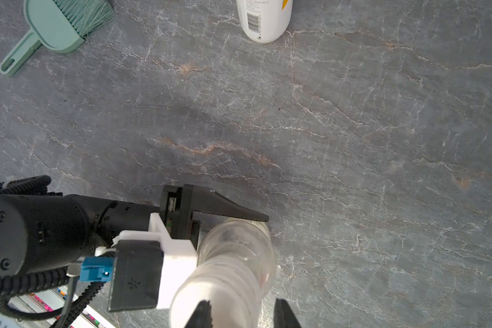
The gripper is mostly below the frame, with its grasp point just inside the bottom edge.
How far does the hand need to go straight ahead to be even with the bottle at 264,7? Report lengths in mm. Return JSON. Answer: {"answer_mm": 232}
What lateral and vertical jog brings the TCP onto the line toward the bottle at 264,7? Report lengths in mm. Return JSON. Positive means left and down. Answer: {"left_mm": -23, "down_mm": -139}
